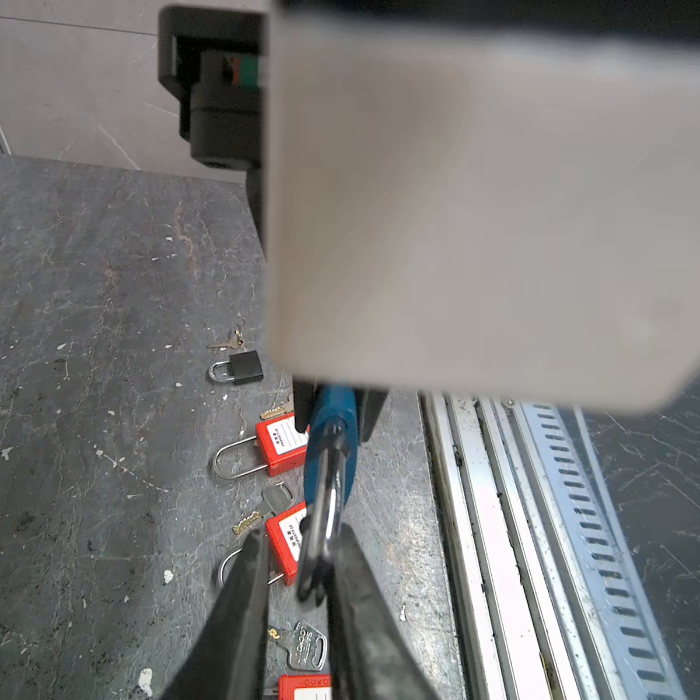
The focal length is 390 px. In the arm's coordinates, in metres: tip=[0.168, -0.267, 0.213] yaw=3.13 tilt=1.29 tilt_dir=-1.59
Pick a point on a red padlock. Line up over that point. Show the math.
Red padlock: pixel (282, 443)
Spot straight below the gripper: (294, 558)
Offset right in the image ≈ -0.006 m
Offset up in the image ≈ 0.145 m
Image right, in the arm's axes = (cos(yaw), sin(yaw)) = (cos(3.13), sin(3.13)) = (-1.000, 0.012)
Image up, in the arm's axes = (-sin(yaw), cos(yaw)) = (-0.012, -1.000)
Move = offset right × image right + offset up × image up = -0.006 × (-1.000, 0.012) + 0.145 × (-0.012, -1.000) = (0.004, -0.145) m
Goal = tip + move = (0.168, -0.267) + (0.004, -0.145) = (0.172, -0.412) m
Distance to move = √(0.004² + (-0.145)²) = 0.145 m
Lined up already (within 0.02 m)? 0.145 ≥ 0.02, so no
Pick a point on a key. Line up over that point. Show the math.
Key: pixel (305, 643)
Spot straight below the gripper: (294, 558)
Offset right in the image ≈ 0.011 m
Offset up in the image ≈ 0.023 m (as if seen from straight overhead; perspective puts the point's pixel below the landing spot)
Image right, in the arm's axes = (cos(yaw), sin(yaw)) = (cos(3.13), sin(3.13)) = (-1.000, 0.012)
Image up, in the arm's axes = (-sin(yaw), cos(yaw)) = (-0.012, -1.000)
Move = offset right × image right + offset up × image up = 0.011 × (-1.000, 0.012) + 0.023 × (-0.012, -1.000) = (-0.011, -0.023) m
Goal = tip + move = (0.168, -0.267) + (-0.011, -0.023) = (0.157, -0.290) m
Distance to move = √((-0.011)² + (-0.023)²) = 0.025 m
Lined up already (within 0.02 m)? 0.025 ≥ 0.02, so no
